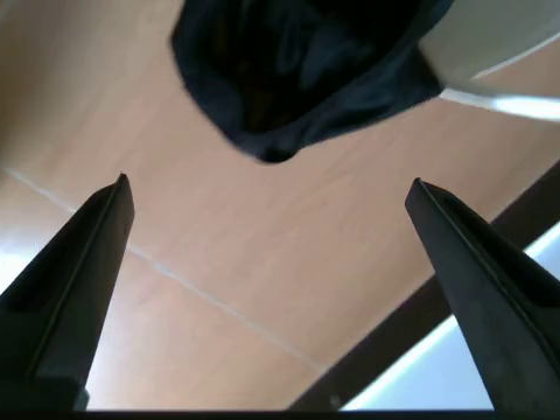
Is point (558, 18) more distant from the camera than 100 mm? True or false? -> True
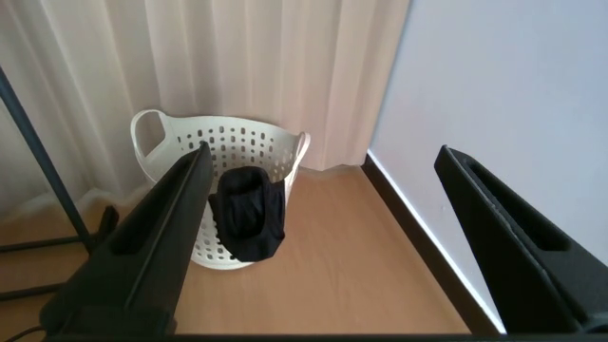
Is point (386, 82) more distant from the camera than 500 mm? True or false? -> True
